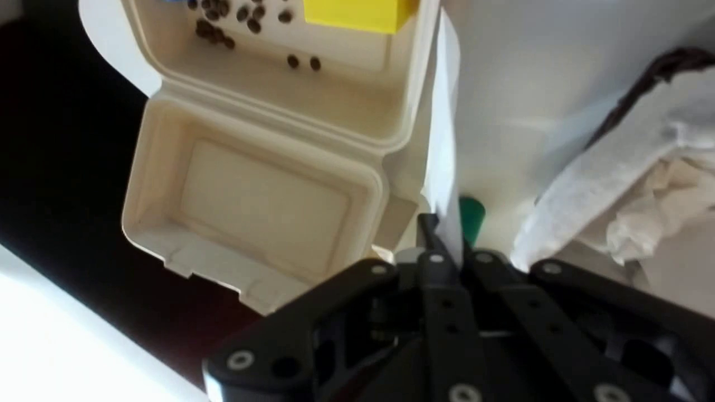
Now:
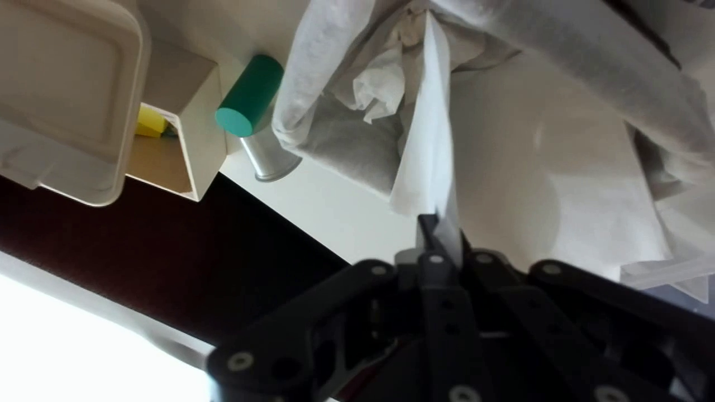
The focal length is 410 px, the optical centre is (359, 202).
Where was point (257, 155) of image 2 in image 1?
hidden
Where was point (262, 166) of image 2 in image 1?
hidden
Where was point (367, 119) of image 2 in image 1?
[619, 260]
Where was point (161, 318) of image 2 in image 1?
out of view
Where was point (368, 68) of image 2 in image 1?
[629, 212]
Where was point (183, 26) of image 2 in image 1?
[395, 176]
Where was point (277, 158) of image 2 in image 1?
hidden
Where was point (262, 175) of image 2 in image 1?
hidden
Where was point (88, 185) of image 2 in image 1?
hidden
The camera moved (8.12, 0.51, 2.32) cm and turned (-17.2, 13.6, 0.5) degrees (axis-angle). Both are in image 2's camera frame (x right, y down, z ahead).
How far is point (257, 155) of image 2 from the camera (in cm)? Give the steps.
Same point in image 1: hidden, so can't triangulate
Depth ≈ 35.2 cm
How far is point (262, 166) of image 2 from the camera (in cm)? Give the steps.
Same point in image 1: hidden, so can't triangulate
Depth ≈ 35.9 cm
